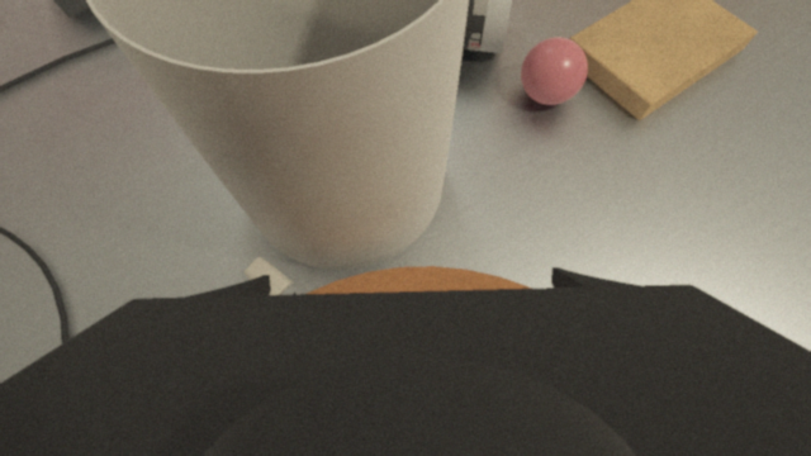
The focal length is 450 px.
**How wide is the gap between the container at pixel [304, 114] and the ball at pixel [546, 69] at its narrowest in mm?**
71

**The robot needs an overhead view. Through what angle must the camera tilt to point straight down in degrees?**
25

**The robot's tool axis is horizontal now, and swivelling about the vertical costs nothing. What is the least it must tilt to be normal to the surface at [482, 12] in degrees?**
30

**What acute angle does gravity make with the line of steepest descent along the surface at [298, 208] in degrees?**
1

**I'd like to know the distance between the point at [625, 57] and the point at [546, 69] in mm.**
71

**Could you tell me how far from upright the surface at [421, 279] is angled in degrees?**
63

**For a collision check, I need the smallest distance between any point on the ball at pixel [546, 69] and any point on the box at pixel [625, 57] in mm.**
14

